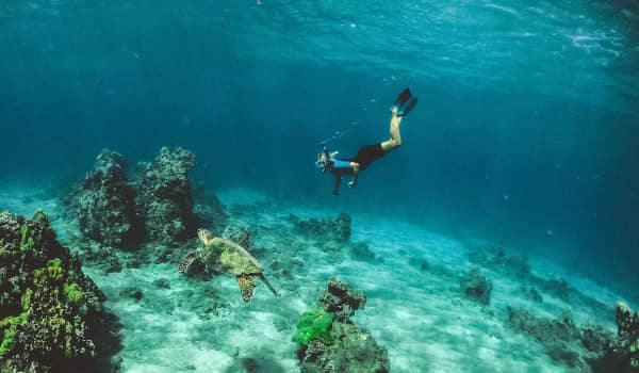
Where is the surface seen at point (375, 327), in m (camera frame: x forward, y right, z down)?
(10.38, 1.61, 4.07)

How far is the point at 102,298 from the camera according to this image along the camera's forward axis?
8.55 m

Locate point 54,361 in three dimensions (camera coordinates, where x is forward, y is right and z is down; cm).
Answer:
(574, -422, 279)

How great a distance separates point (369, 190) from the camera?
5000cm

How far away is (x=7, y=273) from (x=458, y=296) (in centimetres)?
1474

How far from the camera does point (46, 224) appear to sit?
7.34 metres

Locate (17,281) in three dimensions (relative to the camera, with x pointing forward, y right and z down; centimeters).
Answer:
(604, -506, 160)

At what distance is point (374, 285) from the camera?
556 inches

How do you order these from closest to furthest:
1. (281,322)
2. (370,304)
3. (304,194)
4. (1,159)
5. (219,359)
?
(219,359)
(281,322)
(370,304)
(304,194)
(1,159)

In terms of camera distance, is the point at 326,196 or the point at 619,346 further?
the point at 326,196

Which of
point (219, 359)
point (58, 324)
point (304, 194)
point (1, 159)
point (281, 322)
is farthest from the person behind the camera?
point (1, 159)

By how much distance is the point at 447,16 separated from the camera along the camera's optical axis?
80.4 ft

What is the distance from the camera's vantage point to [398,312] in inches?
462

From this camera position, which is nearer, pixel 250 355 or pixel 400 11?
pixel 250 355

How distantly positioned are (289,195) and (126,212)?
891 inches

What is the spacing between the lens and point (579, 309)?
18.8m

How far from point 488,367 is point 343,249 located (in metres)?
9.29

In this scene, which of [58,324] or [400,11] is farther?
[400,11]

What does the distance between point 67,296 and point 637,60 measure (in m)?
31.6

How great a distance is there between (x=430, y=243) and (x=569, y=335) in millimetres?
14494

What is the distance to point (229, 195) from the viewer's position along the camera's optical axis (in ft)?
97.9

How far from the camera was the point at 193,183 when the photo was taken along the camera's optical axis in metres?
23.2

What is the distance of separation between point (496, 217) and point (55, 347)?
75.7m
